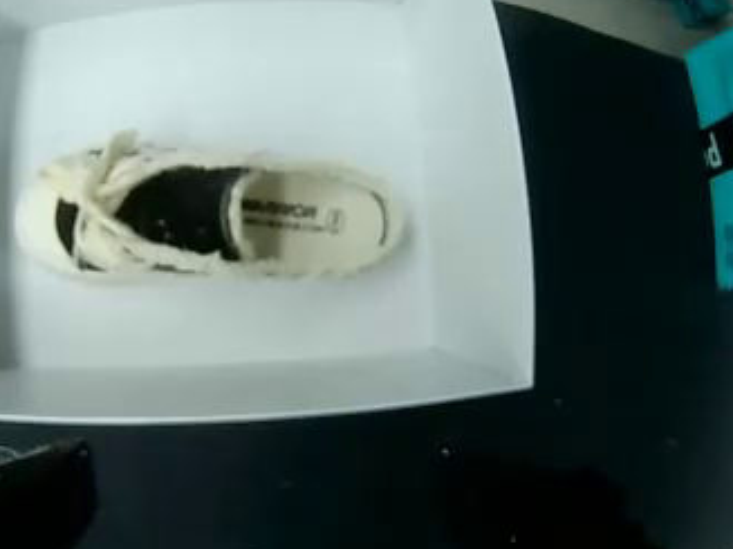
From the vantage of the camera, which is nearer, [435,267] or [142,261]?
[142,261]

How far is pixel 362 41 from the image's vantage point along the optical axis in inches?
14.03

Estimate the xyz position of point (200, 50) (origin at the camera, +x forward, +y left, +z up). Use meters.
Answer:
(0.327, 0.122, 0.179)

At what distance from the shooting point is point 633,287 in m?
0.417

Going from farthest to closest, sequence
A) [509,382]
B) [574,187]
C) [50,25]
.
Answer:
1. [574,187]
2. [50,25]
3. [509,382]

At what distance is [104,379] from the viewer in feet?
0.872

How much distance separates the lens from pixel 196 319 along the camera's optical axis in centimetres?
32.5

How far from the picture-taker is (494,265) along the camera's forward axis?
0.263 metres

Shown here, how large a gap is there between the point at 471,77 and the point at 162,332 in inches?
10.73

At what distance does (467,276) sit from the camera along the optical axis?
0.301m

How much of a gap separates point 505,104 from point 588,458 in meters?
0.345

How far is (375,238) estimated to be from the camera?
0.319 m

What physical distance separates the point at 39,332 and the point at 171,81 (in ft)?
0.730

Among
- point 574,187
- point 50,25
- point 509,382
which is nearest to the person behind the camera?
point 509,382

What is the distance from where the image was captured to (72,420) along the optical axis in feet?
0.590

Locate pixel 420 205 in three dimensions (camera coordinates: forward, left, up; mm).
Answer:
(363, -42, 53)

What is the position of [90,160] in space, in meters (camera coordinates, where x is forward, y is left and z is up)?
(0.251, 0.167, 0.073)

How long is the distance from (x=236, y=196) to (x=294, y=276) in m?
0.062

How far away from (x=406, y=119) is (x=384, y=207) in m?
0.092

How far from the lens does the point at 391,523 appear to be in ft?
1.172

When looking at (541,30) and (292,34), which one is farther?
(541,30)

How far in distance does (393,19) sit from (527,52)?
13.4 centimetres

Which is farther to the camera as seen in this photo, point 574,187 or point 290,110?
point 574,187
